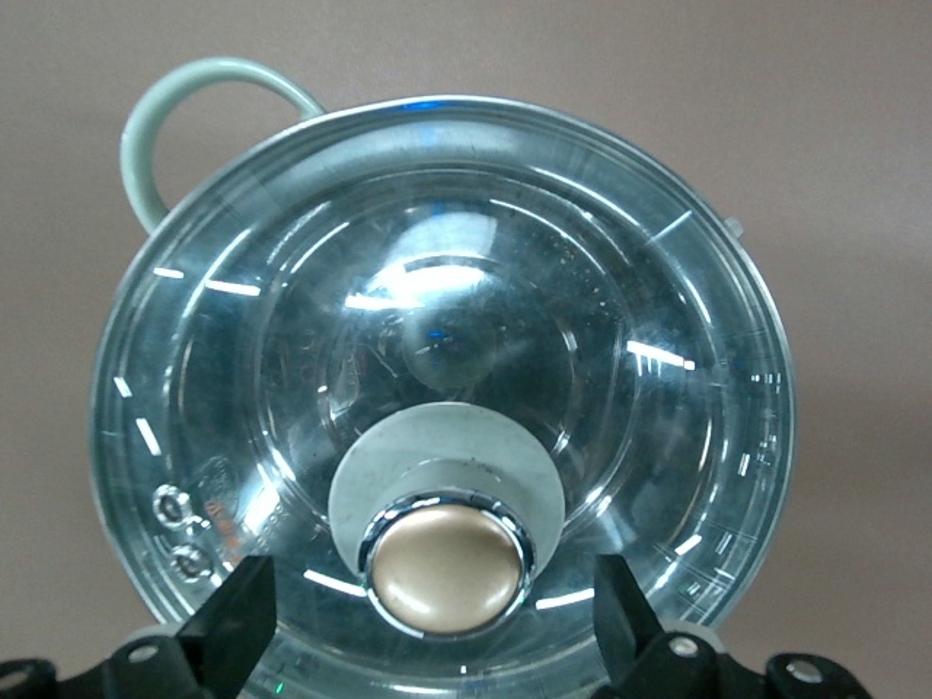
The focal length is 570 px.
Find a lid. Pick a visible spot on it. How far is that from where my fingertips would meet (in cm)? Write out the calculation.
Where the fingertips would meet: pixel (435, 569), depth ≈ 16.4 cm
Lid: pixel (490, 255), depth ≈ 20.7 cm
Forward = object depth − fingertip depth = 20.7 − 16.4 = 4.3 cm
Right of the fingertips ≈ 1.7 cm
Down from the fingertips ≈ -9.9 cm
Straight-line distance = √(forward² + right² + down²) = √(4.3² + 1.7² + (-9.9)²) = 10.9 cm
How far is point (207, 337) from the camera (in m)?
0.197
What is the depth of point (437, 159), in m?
0.177
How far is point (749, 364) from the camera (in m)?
0.194
